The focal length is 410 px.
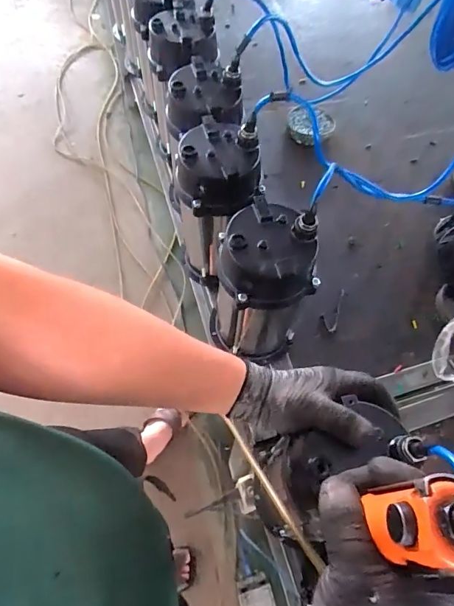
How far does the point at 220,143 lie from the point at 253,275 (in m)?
0.209

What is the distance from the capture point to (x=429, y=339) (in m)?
0.695

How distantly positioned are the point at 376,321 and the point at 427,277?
134 millimetres

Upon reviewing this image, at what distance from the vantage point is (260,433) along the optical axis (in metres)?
0.625

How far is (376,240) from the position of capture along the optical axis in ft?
2.608

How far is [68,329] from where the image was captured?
29.1 cm

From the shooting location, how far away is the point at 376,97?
3.282ft

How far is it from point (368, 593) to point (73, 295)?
0.258 m

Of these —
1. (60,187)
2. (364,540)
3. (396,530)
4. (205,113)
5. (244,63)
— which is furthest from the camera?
(60,187)

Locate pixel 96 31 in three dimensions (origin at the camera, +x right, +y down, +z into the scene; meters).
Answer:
(-0.704, -1.474, 2.244)

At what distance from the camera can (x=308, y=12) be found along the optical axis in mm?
1224

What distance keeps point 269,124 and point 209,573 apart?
127.9cm

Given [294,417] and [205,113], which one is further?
[205,113]

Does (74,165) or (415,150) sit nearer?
(415,150)

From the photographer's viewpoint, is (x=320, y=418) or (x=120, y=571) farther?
(x=320, y=418)

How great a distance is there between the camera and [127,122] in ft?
6.283

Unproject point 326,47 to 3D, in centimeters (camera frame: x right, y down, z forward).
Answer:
(27.1, -69.8, 110.5)

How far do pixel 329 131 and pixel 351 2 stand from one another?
0.612m

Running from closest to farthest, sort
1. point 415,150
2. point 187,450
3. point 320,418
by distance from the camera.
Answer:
point 320,418
point 415,150
point 187,450

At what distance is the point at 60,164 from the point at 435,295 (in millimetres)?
1685

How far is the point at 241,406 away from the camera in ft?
1.290

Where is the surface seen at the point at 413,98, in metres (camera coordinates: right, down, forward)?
(0.483, -0.530, 1.041)

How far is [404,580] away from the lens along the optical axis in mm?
227
